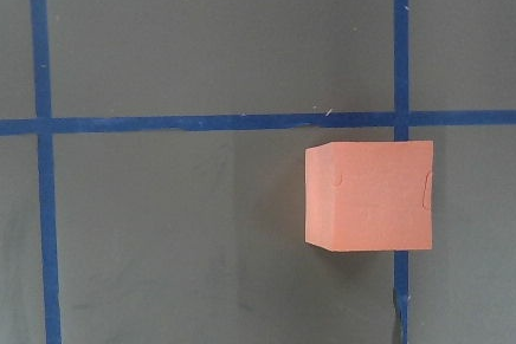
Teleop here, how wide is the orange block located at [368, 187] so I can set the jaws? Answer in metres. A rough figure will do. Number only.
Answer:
0.07
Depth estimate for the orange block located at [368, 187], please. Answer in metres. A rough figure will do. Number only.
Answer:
0.31
